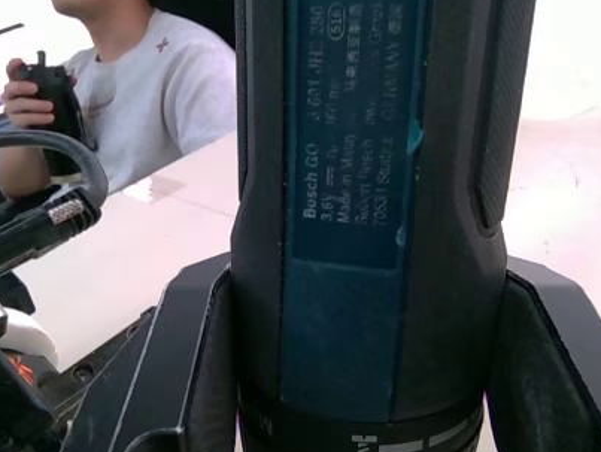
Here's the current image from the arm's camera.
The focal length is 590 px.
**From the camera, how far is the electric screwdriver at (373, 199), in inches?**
2.6 in, roughly.

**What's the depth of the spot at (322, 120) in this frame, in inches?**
Roughly 2.6 in.

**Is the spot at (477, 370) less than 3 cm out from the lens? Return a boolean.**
false

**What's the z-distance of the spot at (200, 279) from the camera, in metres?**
The spot at (200, 279) sits about 0.081 m away.

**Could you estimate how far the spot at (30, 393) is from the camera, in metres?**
0.149 m, roughly.

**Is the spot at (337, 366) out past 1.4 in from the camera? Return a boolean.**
true

